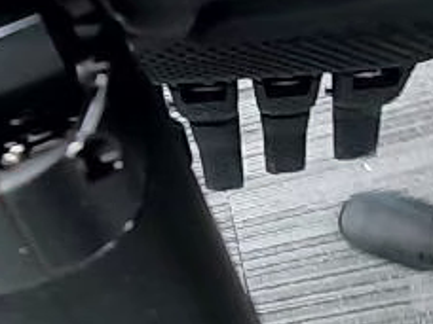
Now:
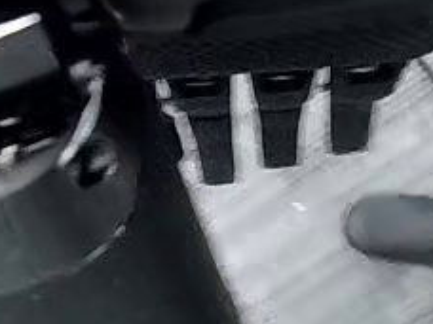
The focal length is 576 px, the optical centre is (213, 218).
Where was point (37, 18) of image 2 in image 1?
on the gripper
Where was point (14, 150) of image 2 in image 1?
on the gripper
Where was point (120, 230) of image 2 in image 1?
on the gripper
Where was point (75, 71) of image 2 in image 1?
on the gripper
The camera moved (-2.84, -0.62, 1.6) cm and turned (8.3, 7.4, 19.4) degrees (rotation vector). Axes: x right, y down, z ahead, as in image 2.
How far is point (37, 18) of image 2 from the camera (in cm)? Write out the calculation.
Same point in image 1: it moves with the camera, so can't triangulate
Estimated depth ≈ 5.4 cm
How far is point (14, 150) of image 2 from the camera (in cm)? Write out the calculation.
Same point in image 1: it moves with the camera, so can't triangulate
Estimated depth ≈ 5.7 cm
